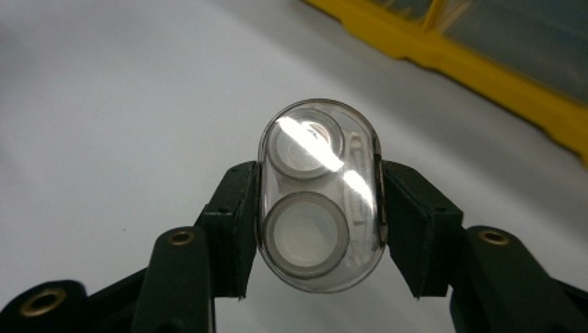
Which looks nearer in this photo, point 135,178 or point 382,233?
point 382,233

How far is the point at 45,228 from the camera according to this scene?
0.570ft

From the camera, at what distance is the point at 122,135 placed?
8.08 inches

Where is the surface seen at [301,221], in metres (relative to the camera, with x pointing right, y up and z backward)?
(0.002, -0.015, -0.080)

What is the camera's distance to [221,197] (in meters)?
0.079

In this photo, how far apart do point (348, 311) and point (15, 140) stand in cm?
24.3

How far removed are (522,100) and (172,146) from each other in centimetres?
22.5

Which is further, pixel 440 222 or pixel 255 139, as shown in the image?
pixel 255 139

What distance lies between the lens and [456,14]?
19.2cm

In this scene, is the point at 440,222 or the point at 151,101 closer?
the point at 440,222

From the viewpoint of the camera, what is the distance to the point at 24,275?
0.161 m

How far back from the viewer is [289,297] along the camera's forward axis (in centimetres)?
15.1

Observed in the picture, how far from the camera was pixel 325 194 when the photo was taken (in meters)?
0.082

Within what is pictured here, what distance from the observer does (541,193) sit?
17.4 centimetres

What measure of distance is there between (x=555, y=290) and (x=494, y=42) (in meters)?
0.187

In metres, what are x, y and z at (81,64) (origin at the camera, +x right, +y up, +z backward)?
(-0.172, 0.083, -0.243)

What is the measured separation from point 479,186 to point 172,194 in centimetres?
18.3

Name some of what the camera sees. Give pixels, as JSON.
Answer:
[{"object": "clear oval plastic case", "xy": [319, 199]}]
